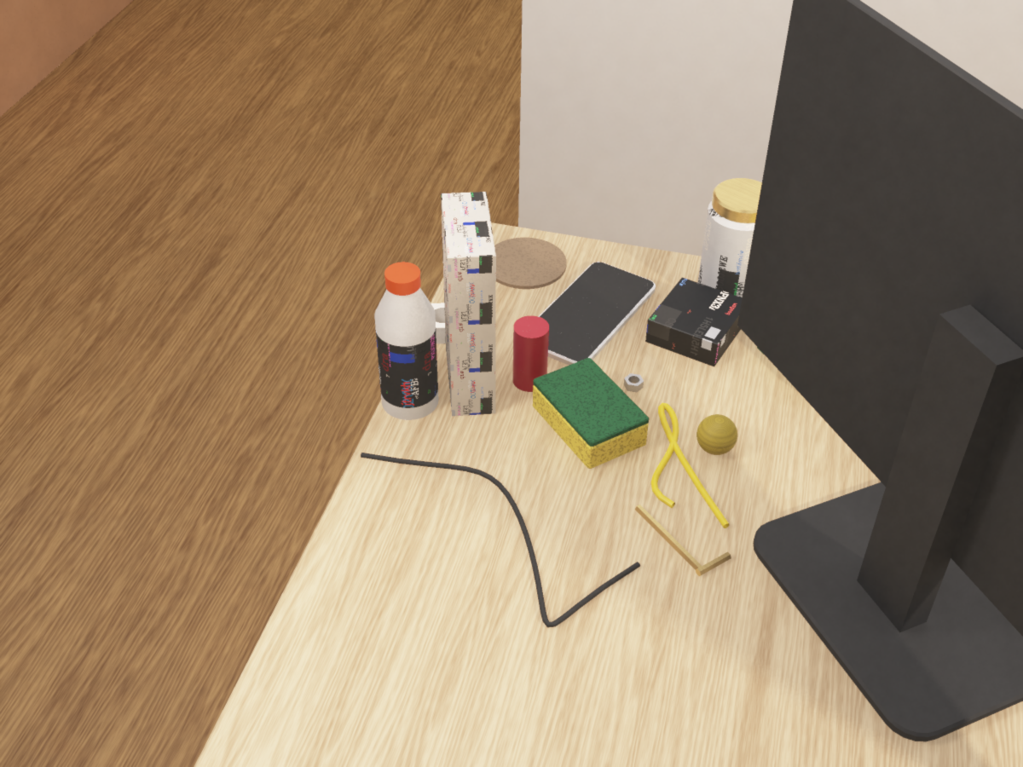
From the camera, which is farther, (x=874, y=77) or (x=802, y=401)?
(x=802, y=401)

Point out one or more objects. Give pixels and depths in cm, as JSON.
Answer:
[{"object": "nut", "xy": [633, 379], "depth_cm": 116.3}]

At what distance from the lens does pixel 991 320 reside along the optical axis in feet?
2.60

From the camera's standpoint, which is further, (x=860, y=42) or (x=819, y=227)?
(x=819, y=227)

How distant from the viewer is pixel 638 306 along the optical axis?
4.077 ft

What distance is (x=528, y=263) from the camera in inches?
51.08

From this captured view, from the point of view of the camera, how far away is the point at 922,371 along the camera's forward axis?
2.719 ft

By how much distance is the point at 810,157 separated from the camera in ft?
3.04

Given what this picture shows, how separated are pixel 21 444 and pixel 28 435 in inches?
0.97

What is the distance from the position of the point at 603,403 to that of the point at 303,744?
0.40 m

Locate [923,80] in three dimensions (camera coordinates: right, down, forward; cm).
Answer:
(26.4, -19.4, 79.1)

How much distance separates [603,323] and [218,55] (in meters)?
2.70

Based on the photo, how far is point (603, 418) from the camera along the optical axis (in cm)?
107.9

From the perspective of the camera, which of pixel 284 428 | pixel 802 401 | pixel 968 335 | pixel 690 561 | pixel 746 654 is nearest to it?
pixel 968 335

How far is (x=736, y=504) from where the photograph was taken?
1.05 meters

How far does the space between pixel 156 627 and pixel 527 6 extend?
1.22 metres

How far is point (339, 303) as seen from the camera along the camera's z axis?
2.73 meters

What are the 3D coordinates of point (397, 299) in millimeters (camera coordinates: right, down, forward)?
(-97, -71, 1047)
